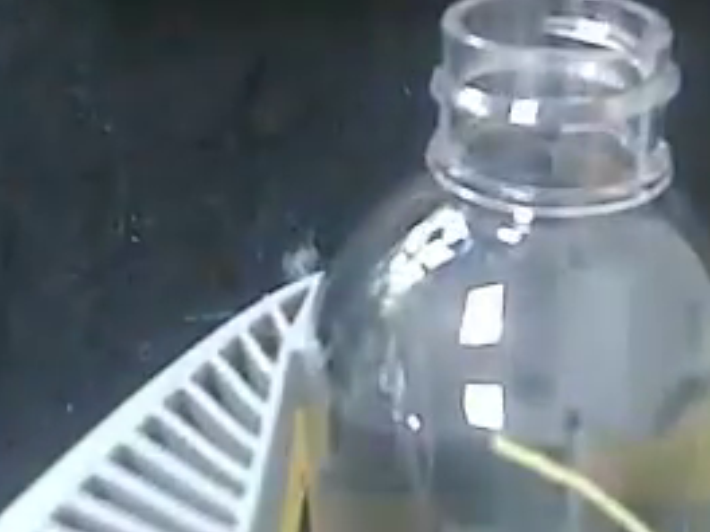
Camera-to-point at (x=388, y=157) range? (Unit: cm) Reply in plain English.
Answer:
The photo places the point at (x=388, y=157) at a depth of 22.4 cm.
From the point at (x=410, y=361), how far is the point at (x=173, y=514)? (Unit: cm) Reply in plain English.
Answer:
The 3D distance between the point at (x=410, y=361) and the point at (x=173, y=514) comes to 2.3 cm.
What's the range from the camera to the point at (x=399, y=441)? (Unit: cm) Reply in plain English.
Answer:
In this image, the depth of the point at (x=399, y=441) is roughly 10.9 cm.
